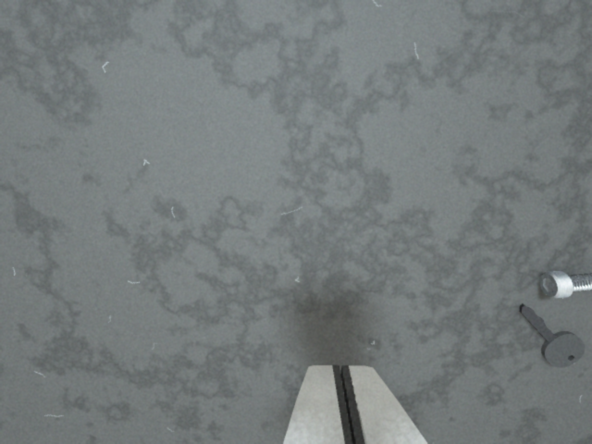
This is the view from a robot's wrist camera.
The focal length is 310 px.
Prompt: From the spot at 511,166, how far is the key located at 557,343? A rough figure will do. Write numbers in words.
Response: five inches

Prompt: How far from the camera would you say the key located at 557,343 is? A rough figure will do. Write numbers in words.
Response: eight inches

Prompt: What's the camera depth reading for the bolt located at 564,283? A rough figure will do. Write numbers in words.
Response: seven inches

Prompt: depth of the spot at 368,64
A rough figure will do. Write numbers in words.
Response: six inches

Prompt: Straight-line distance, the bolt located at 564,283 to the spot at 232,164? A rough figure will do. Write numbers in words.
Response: eight inches

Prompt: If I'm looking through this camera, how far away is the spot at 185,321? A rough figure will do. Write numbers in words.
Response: eight inches

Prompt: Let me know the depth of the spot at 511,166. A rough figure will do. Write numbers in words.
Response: seven inches

